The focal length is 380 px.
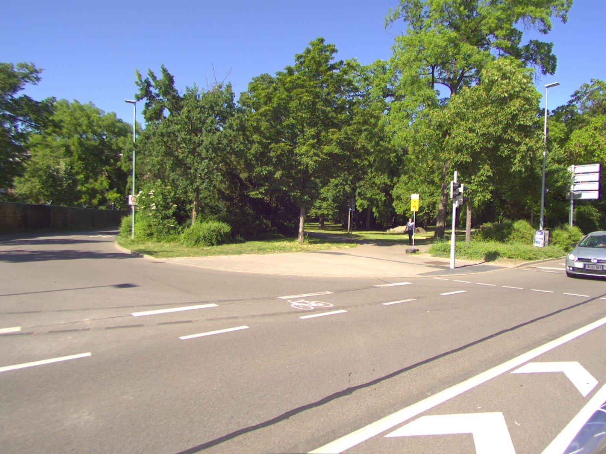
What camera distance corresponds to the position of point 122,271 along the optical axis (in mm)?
11371

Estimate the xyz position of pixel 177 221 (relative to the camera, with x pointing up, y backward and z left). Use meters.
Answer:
(0.35, -23.39, 7.81)

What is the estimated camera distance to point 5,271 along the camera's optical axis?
10.7 metres

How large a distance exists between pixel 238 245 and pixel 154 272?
28.2ft

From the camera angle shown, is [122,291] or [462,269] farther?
[462,269]

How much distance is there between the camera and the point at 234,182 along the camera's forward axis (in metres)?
26.6

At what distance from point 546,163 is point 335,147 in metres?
13.7

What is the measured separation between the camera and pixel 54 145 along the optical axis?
5230 centimetres

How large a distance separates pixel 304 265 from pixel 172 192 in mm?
13238

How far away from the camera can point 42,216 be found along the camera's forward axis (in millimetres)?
32861

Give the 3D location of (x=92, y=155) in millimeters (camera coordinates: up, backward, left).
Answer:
(10393, -57140, 31773)

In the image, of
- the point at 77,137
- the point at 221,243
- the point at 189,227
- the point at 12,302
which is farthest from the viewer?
the point at 77,137

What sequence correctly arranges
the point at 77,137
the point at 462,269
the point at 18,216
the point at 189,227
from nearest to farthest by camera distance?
the point at 462,269 → the point at 189,227 → the point at 18,216 → the point at 77,137

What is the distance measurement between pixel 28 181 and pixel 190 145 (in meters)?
33.4

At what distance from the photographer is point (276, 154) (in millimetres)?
20319

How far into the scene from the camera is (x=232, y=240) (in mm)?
21780

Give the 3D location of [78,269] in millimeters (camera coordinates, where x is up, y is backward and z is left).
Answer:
(-1245, -11418, 6742)

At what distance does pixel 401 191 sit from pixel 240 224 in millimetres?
32713

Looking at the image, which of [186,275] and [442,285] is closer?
[442,285]

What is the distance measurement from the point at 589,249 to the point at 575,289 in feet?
11.3

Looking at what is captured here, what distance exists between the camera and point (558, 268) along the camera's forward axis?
44.9ft

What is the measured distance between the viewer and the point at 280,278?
10515mm

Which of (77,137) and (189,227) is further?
(77,137)
